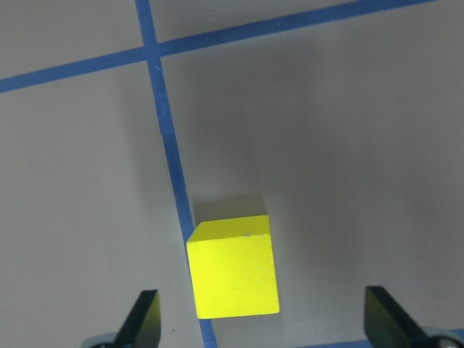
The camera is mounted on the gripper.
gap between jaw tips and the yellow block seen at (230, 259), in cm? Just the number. 4.3
